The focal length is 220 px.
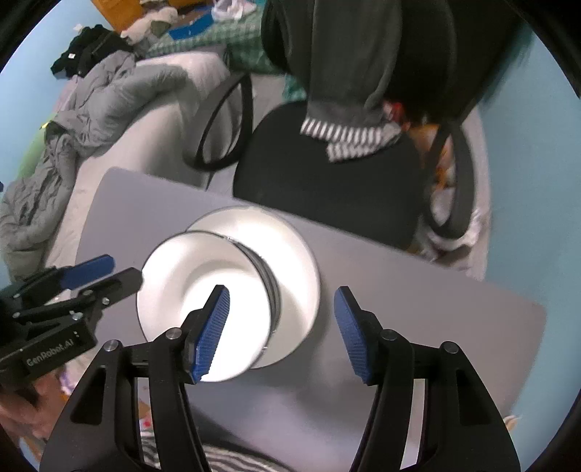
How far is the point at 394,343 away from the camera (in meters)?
0.070

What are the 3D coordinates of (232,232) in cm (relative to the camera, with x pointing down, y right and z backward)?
(-0.3, -5.7, -25.5)

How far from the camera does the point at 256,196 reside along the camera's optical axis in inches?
20.66

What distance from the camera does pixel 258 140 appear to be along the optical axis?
1.802ft

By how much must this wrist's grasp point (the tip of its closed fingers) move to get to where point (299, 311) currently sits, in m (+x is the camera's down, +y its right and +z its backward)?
(0.037, 0.016, -0.079)

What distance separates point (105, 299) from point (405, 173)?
0.590m

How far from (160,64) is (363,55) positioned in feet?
2.674

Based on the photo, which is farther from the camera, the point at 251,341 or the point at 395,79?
the point at 395,79

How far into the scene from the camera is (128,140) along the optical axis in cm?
66.4

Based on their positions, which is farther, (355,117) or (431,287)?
(355,117)

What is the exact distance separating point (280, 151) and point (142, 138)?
54.9cm

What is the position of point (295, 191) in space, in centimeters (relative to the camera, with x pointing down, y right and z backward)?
(-10.2, 3.2, -51.5)

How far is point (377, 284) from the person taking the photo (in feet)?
0.803

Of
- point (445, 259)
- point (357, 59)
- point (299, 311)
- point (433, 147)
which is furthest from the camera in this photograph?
point (445, 259)

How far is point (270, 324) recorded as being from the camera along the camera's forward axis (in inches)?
5.38

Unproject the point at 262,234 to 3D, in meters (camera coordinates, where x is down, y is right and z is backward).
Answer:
(-0.001, -0.021, -0.243)

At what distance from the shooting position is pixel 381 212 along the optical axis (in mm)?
477

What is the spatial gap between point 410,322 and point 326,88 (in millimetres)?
538

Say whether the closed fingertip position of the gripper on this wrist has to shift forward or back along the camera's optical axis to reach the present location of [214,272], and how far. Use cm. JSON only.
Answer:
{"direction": "forward", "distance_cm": 5.4}

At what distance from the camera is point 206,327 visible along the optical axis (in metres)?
0.085

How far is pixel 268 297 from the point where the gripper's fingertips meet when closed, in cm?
1.4

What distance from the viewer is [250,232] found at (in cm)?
24.9

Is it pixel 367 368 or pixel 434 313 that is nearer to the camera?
pixel 367 368

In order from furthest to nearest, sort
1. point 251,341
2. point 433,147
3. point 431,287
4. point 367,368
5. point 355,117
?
point 355,117, point 433,147, point 431,287, point 251,341, point 367,368

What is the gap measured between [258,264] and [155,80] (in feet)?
2.725

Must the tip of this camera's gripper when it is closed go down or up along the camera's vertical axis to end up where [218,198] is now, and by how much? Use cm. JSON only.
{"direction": "up", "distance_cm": 8.8}

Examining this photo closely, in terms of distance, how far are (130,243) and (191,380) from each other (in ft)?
1.069
